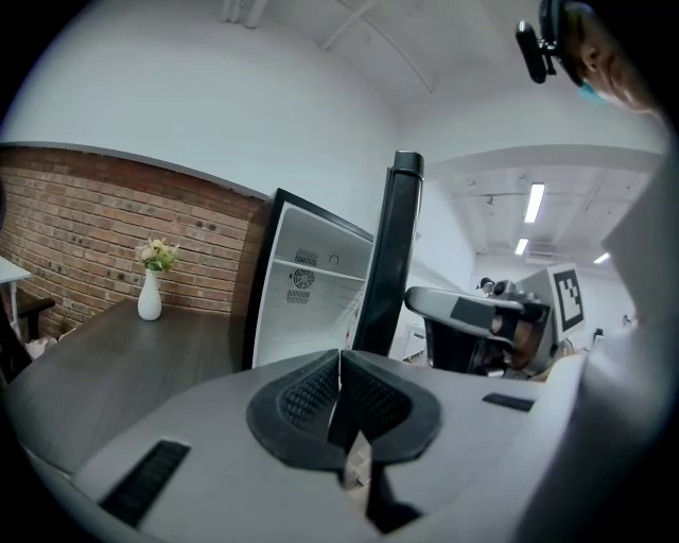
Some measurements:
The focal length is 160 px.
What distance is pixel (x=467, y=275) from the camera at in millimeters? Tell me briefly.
3748 mm from the camera.

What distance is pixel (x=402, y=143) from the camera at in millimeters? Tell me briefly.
It's 1320 mm away.

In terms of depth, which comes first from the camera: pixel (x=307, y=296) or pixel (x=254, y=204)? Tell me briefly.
Pixel (x=307, y=296), by the look of it.

